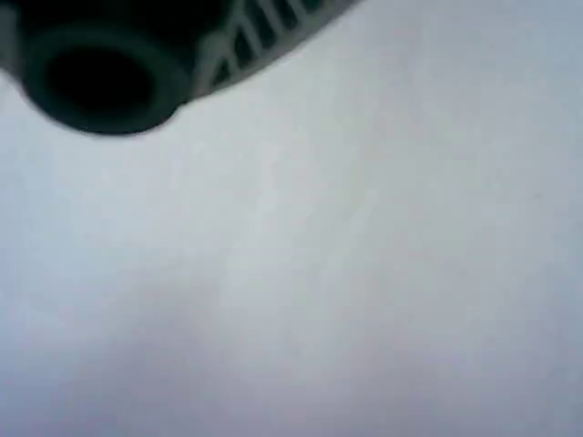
Q1. How much distance lies between the spot at (x=393, y=230) and the spot at (x=363, y=199), point to point (cm)? Roughly is fine.
A1. about 2 cm

Q2. Check whether the distance from the camera to the spot at (x=414, y=131) is below 39 cm. Write 1 for yes and 0 for no.
A2. 1

Q3. What is the depth value of the spot at (x=1, y=122) (cm)? Roughly is fine.
A3. about 18 cm

Q4. How far apart are the spot at (x=287, y=80) and the spot at (x=412, y=139) in real space, point to point (cm)? Roughly is fine.
A4. about 6 cm

Q5. From this vantage point, how far off is the spot at (x=287, y=80) (cm)? Roughly is fine.
A5. about 17 cm

Q6. How far is the spot at (x=412, y=139) from where the picture was taken (cm)? Roughly is fine.
A6. about 18 cm

